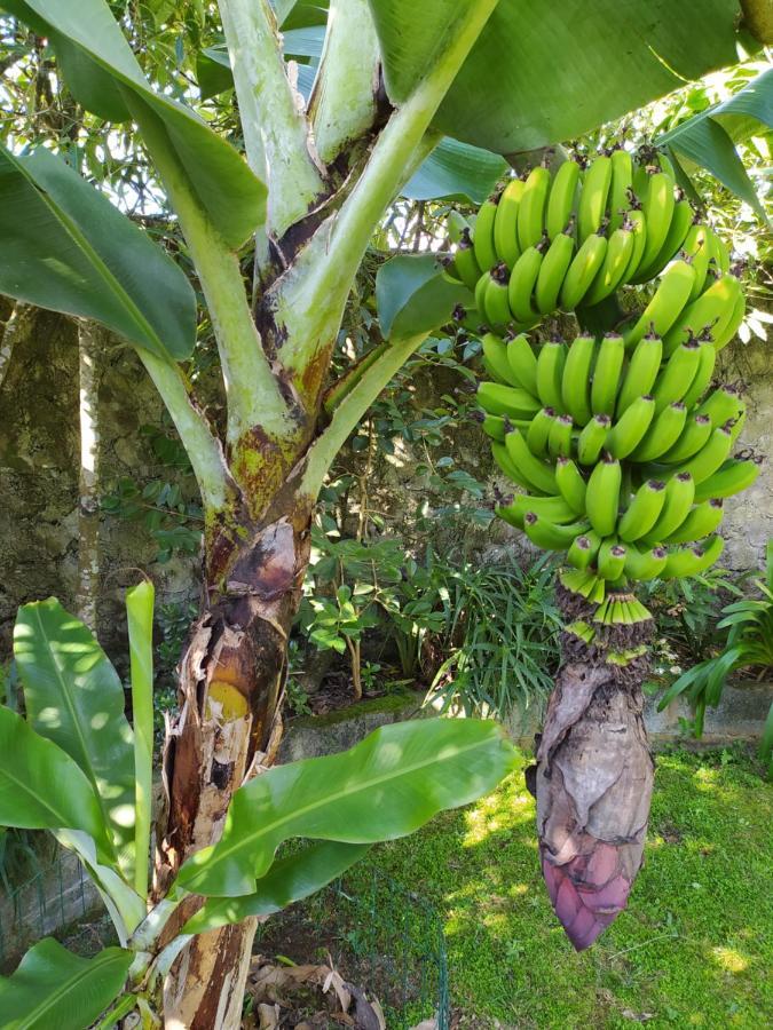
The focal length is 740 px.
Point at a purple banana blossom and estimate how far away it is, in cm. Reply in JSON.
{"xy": [591, 797], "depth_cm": 88.3}
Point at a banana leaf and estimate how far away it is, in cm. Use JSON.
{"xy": [350, 797], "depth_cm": 100.3}
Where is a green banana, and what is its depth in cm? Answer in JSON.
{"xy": [657, 214], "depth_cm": 100.0}
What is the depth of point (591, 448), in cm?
96.3
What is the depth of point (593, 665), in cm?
93.6
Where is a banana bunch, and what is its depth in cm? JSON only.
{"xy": [615, 457], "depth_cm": 97.1}
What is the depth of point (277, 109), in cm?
105.1
